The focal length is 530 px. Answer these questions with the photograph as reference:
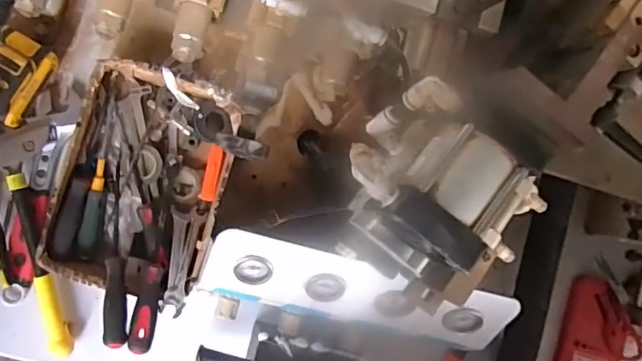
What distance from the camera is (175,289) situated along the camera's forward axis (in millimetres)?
669

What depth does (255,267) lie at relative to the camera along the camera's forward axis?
620 millimetres

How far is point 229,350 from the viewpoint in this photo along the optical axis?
74.3 centimetres

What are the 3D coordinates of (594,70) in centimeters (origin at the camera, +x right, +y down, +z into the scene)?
(19.1, -8.0, 41.0)

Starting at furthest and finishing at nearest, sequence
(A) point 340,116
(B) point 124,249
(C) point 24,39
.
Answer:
(A) point 340,116 → (B) point 124,249 → (C) point 24,39

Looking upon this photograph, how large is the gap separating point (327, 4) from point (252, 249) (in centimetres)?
28.1

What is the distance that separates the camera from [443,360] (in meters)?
0.81

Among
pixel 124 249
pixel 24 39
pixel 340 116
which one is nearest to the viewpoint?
pixel 24 39

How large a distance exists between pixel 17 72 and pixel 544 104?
566 millimetres

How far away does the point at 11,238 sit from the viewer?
0.66 m

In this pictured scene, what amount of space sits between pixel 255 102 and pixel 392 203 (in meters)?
0.23

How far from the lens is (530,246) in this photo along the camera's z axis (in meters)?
0.81

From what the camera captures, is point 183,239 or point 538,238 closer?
point 183,239

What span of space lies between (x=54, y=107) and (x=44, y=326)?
11.63 inches

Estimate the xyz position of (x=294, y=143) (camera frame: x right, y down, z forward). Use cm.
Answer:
(-4.2, -5.4, 77.6)

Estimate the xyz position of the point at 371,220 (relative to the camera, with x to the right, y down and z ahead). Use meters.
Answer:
(0.041, 0.034, 0.471)

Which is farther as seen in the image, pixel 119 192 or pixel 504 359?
pixel 504 359

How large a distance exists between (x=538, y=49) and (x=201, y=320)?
1.773ft

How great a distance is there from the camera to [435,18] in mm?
504

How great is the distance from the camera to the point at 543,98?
16.02 inches

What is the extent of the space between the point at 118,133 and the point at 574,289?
2.362 ft

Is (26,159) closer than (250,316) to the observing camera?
Yes

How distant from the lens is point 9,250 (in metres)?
0.66
